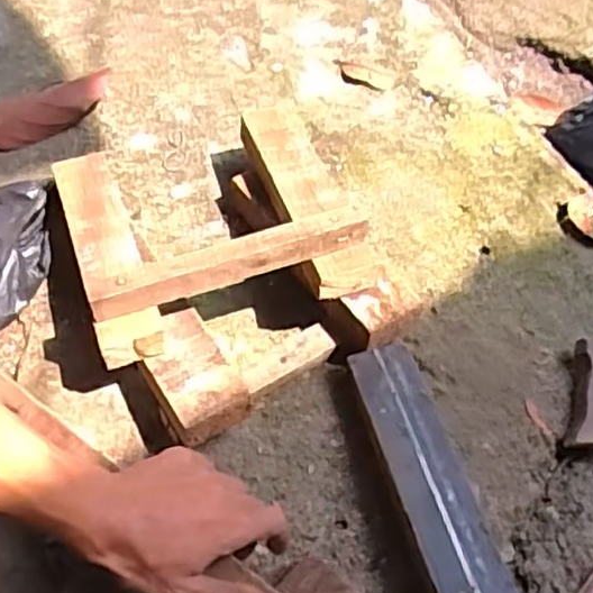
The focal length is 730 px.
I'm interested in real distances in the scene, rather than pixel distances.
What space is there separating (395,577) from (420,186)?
40.1cm

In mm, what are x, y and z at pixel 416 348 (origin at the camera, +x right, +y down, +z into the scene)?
(110, 48, 693)

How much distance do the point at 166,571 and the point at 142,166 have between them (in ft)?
1.470

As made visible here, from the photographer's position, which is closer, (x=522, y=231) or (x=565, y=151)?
(x=522, y=231)

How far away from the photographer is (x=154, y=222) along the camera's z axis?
28.94 inches

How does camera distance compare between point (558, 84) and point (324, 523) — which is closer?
point (324, 523)

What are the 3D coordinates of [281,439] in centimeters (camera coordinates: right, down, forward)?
(-1.5, 12.3, 63.3)

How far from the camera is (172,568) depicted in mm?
457

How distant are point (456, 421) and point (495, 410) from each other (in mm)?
38

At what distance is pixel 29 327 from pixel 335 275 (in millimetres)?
294

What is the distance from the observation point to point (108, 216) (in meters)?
0.643

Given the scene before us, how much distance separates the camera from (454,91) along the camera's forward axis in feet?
2.877

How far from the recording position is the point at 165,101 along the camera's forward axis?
0.818 m

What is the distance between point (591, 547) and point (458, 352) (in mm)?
192

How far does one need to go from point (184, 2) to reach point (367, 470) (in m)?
0.632

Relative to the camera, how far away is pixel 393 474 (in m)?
0.590

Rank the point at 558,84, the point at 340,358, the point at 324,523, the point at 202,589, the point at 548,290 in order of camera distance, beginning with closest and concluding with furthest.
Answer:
the point at 202,589
the point at 324,523
the point at 340,358
the point at 548,290
the point at 558,84

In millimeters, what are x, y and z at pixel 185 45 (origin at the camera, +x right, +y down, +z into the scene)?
(-136, -307, 869)

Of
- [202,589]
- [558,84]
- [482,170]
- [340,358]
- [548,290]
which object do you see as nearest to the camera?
[202,589]

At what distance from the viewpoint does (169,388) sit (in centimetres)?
58.1

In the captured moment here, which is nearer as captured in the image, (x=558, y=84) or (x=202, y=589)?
(x=202, y=589)

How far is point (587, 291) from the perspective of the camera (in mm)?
747

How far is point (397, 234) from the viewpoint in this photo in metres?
0.757
